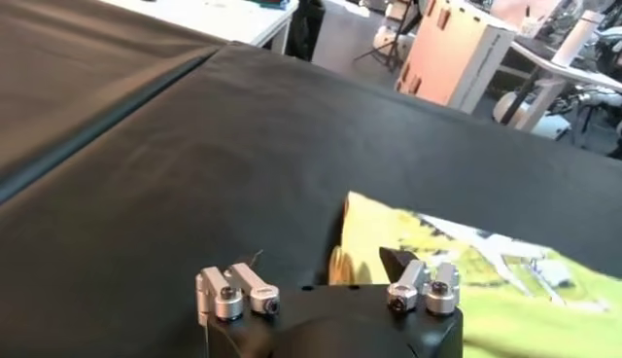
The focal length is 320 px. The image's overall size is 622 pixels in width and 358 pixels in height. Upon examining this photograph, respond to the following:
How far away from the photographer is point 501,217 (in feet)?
1.263

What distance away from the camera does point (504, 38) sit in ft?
3.555

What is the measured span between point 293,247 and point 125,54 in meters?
0.401

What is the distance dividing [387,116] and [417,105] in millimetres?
103

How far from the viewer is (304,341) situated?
13.1 cm

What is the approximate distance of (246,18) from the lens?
750 mm

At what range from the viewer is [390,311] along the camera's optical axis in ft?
0.506

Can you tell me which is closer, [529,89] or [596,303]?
[596,303]

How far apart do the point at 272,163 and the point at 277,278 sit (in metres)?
0.144

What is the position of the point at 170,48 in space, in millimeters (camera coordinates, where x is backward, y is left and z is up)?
(-520, 231, 216)

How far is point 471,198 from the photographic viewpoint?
0.401 meters

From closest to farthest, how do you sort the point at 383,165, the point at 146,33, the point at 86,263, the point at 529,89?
the point at 86,263
the point at 383,165
the point at 146,33
the point at 529,89

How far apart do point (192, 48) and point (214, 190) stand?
0.351m

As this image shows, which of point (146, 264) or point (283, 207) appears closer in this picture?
point (146, 264)

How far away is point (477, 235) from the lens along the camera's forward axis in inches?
12.09

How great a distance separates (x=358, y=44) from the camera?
374.3 centimetres

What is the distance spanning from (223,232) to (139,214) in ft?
0.223

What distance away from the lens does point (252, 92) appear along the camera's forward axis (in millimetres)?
468

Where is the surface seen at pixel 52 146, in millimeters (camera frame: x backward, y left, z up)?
(-290, 237, 31)

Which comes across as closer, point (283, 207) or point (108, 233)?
point (108, 233)

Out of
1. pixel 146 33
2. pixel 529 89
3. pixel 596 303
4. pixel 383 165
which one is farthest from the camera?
pixel 529 89

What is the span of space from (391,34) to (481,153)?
3726 mm

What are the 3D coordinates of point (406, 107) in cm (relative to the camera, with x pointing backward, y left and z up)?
(-56.5, -16.9, 12.9)
